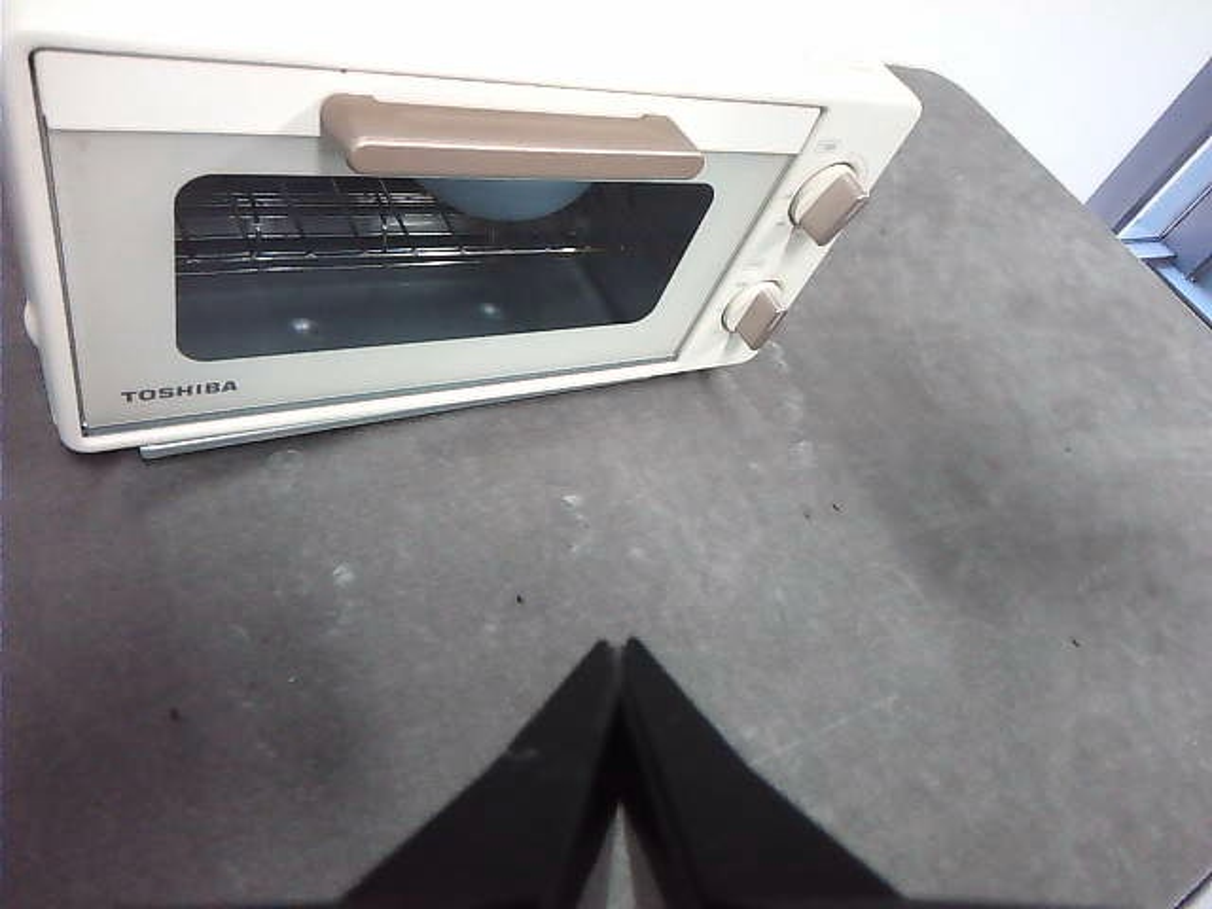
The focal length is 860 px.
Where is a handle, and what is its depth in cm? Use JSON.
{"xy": [409, 141], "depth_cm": 26.5}
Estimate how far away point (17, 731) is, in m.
0.302
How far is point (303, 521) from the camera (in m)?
0.392
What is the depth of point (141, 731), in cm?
31.7
